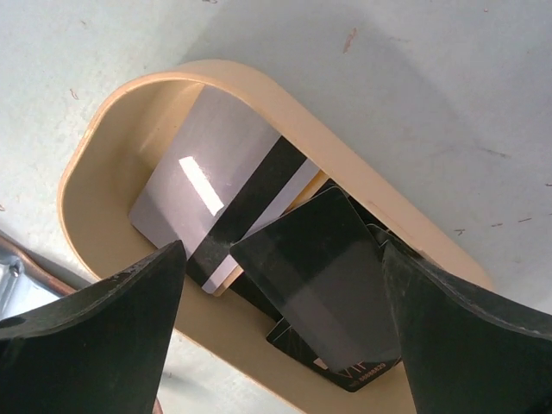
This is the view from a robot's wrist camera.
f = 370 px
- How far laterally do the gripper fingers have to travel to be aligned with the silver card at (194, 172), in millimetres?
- About 36 millimetres to the left.
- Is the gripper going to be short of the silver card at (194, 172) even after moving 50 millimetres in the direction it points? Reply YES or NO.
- NO
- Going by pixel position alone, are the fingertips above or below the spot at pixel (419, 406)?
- The fingertips appear above the spot at pixel (419, 406) in the 2D image.
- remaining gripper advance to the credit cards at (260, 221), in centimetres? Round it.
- I'd say 1 centimetre.
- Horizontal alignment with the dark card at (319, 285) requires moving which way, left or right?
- Right, I think.
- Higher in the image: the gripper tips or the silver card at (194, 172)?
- The silver card at (194, 172) is higher in the image.
